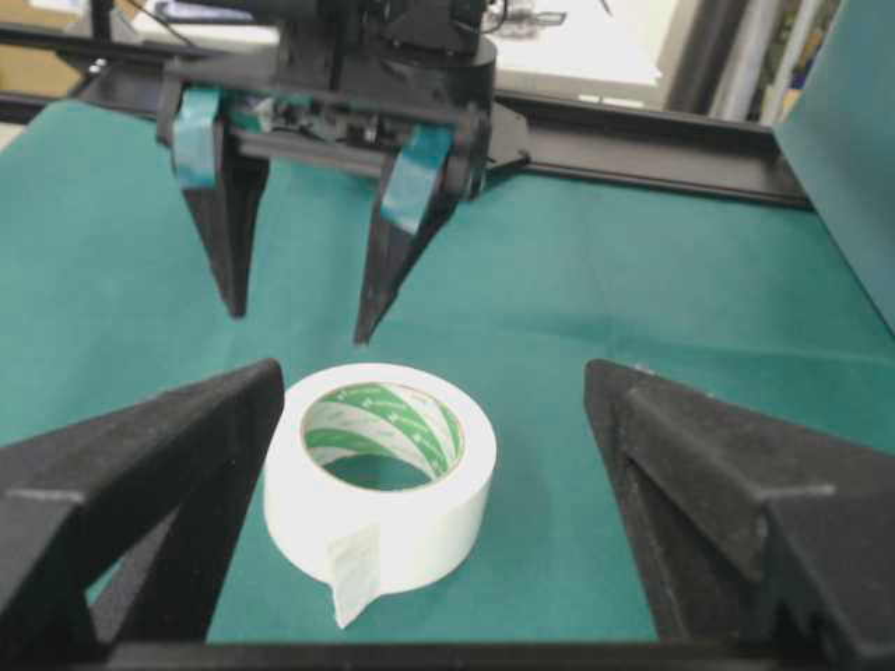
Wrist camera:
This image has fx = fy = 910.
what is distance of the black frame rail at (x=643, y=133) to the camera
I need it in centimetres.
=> Approximately 93.5 centimetres.
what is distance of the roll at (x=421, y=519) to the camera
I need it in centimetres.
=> Approximately 39.0 centimetres.
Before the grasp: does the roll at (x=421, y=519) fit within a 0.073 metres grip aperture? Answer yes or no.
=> No.
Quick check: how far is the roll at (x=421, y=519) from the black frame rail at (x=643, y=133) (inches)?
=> Approximately 25.9 inches.
